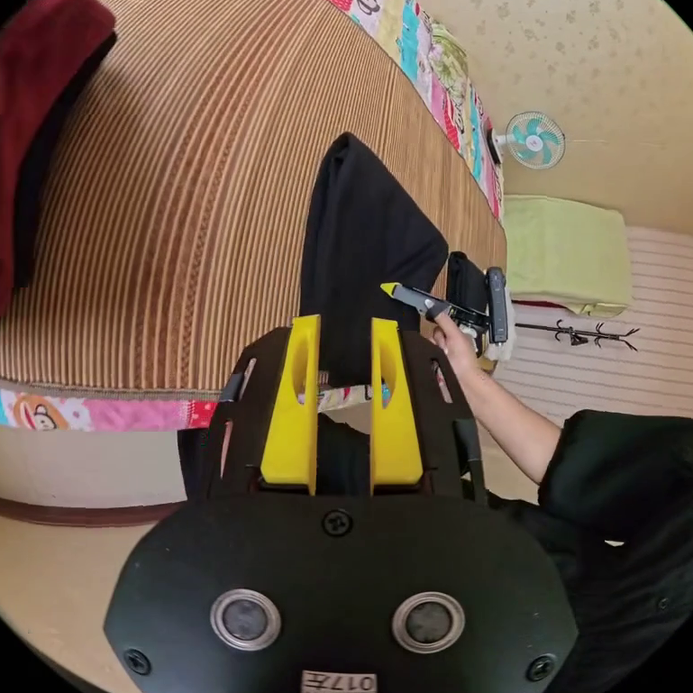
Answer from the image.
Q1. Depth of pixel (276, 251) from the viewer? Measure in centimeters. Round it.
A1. 34 centimeters.

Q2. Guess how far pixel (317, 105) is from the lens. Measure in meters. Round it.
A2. 0.31 meters.

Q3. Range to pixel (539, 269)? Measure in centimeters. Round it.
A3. 181 centimeters.

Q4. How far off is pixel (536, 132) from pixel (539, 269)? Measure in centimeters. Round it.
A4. 129 centimeters.

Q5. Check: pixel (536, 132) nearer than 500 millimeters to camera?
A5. Nope.

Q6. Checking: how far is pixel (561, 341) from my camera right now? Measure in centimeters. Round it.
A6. 201 centimeters.

